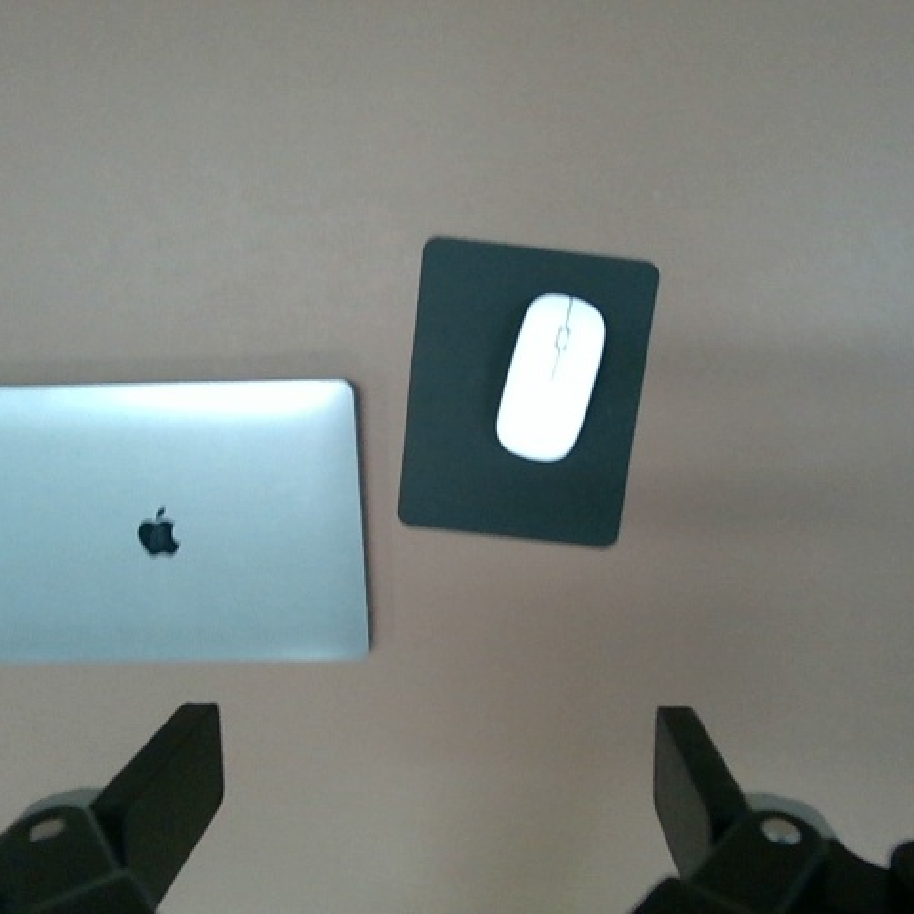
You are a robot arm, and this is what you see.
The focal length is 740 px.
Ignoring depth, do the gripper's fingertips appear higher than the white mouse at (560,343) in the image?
No.

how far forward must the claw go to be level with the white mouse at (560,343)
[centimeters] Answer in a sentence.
Looking down the gripper's axis, the fingertips are behind the white mouse at (560,343) by 34.6 centimeters.

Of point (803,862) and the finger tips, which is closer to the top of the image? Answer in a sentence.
The finger tips are nearer the top of the image than point (803,862).

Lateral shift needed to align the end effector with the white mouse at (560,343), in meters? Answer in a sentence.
The left/right displacement of the white mouse at (560,343) relative to the tool tip is 0.062 meters right.

